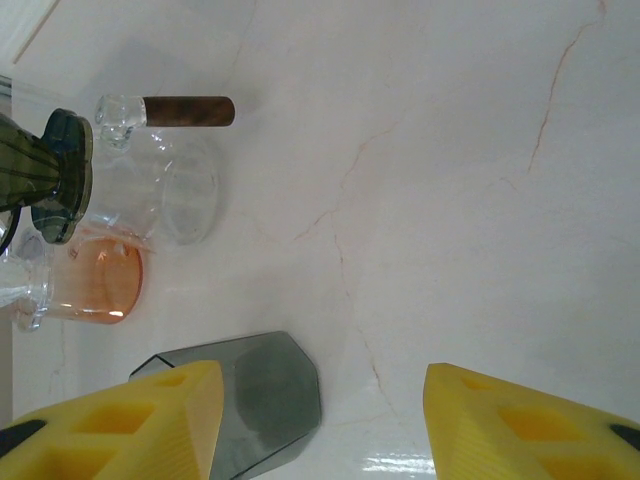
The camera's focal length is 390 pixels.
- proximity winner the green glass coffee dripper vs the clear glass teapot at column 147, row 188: the green glass coffee dripper
